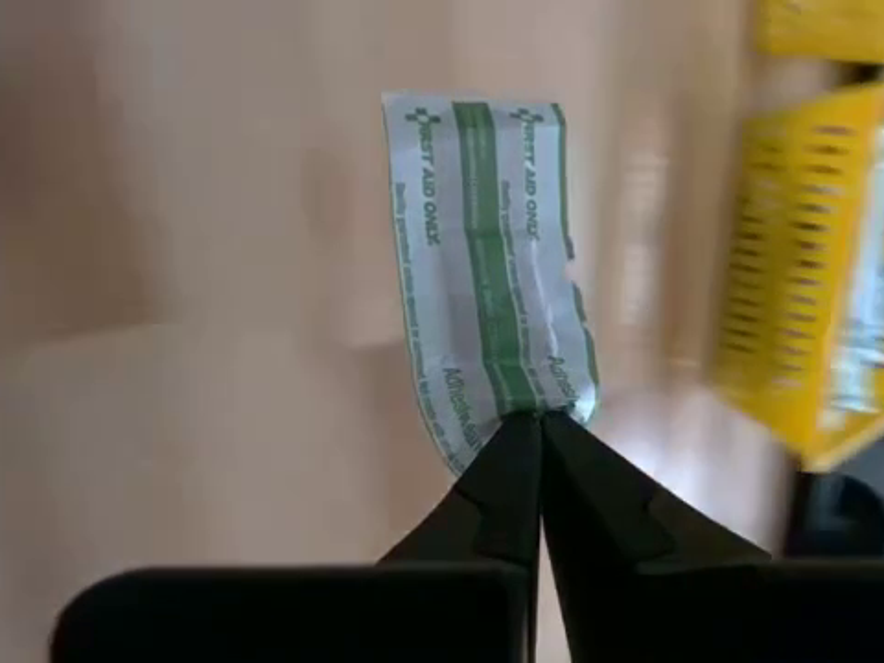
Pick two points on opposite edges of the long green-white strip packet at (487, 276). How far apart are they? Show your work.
Actual size ~ 3.1 cm
Edge pixels: (401, 287), (566, 266)
Size in pixels = sqrt((566 - 401)**2 + (287 - 266)**2) = 166 px
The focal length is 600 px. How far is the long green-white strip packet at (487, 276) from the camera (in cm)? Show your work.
Depth = focal length * actual size / size in pixels = 600 * 3.1 / 166 = 11.2 cm
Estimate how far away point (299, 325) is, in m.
0.151
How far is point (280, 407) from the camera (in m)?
0.153
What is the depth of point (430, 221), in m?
0.109
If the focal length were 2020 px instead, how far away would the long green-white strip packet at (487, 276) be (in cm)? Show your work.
Depth = focal length * actual size / size in pixels = 2020 * 3.1 / 166 = 37.7 cm
